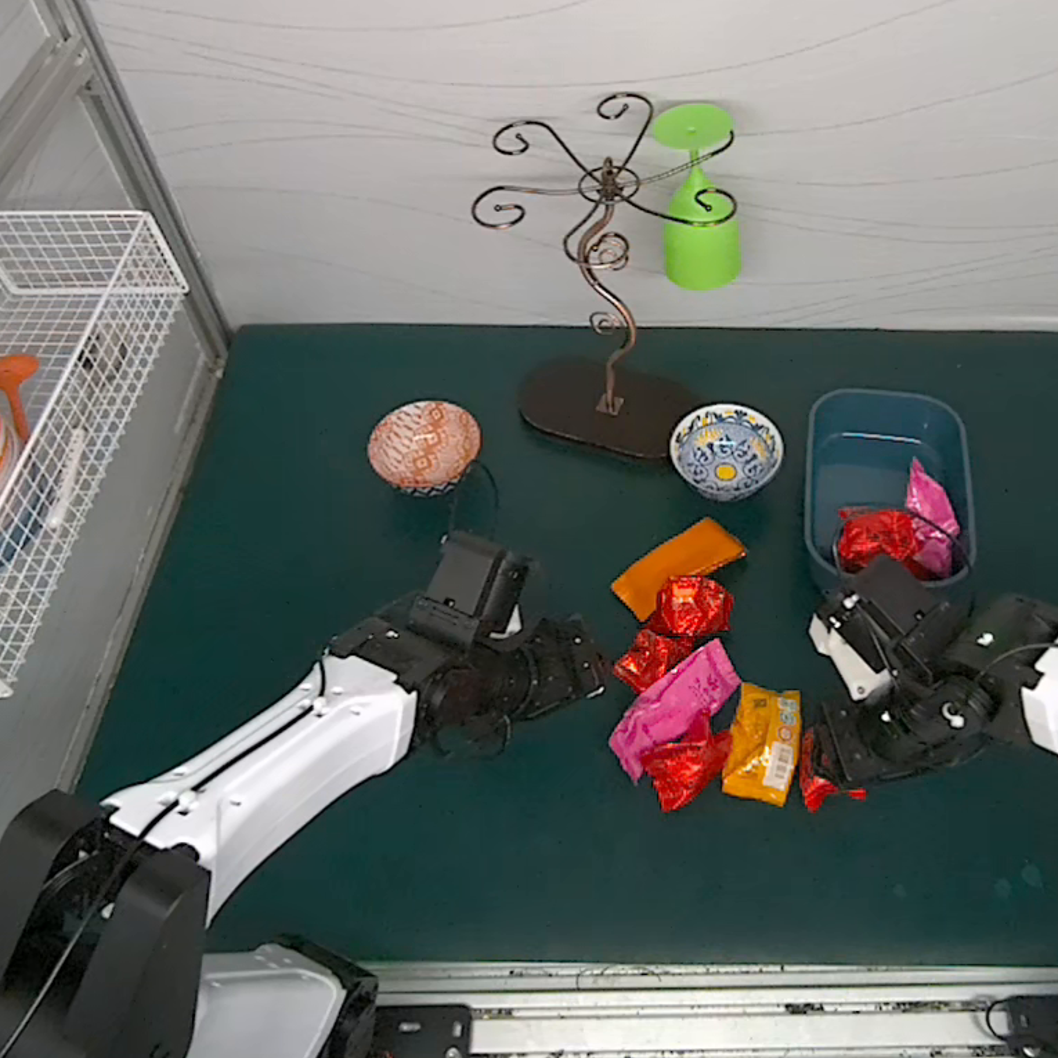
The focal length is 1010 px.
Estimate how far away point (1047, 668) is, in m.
0.578
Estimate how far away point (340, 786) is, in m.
0.560
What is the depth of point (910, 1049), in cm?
76.9
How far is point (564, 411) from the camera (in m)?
1.146
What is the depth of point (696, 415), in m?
1.094
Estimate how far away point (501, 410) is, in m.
1.158
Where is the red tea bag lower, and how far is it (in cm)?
(688, 766), 86.5 cm
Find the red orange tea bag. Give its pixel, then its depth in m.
(690, 603), 0.968 m
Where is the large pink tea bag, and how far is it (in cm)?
(699, 686), 90.7 cm
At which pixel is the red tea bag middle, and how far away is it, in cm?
(650, 652), 93.8 cm
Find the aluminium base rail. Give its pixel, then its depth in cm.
(779, 1046), 76.7 cm
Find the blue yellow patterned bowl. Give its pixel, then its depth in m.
(725, 450), 1.121 m
